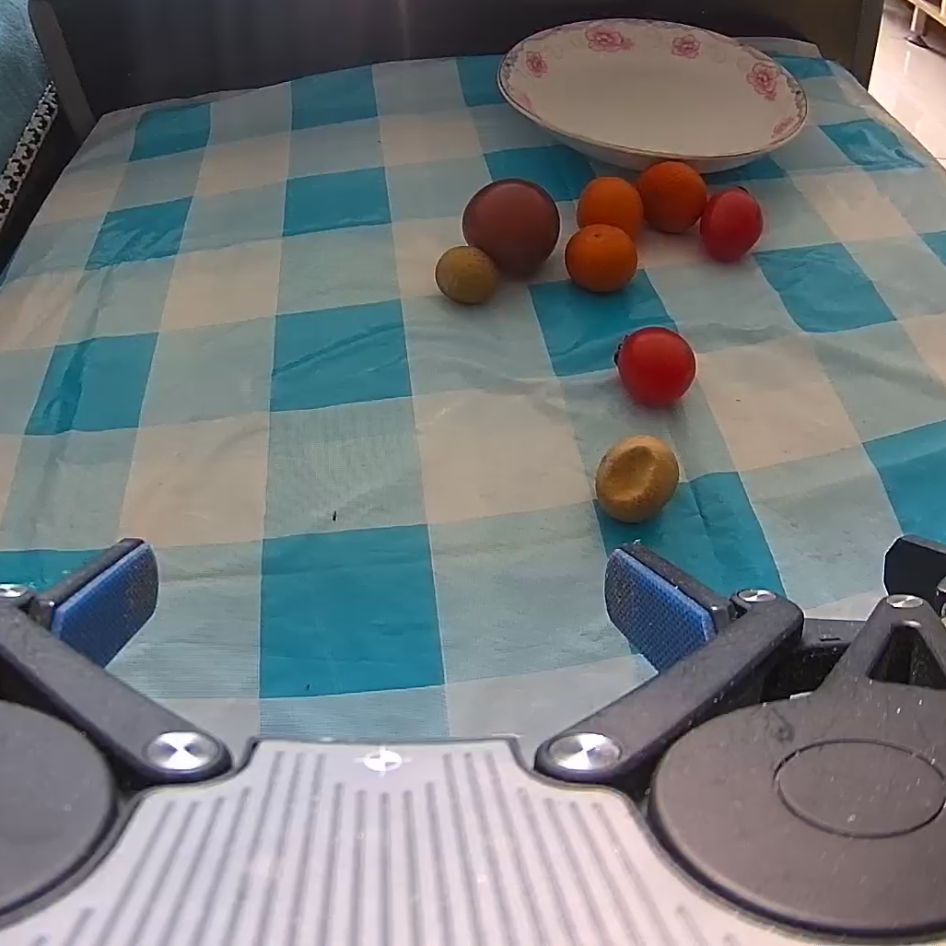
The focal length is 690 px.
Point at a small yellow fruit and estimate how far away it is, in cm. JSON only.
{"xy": [638, 473], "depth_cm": 19.5}
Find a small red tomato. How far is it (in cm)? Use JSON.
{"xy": [653, 357], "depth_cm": 22.2}
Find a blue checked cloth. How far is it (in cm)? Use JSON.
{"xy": [218, 357], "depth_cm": 27.8}
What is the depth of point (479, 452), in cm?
23.3
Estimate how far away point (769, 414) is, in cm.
22.0
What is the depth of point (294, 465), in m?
0.24
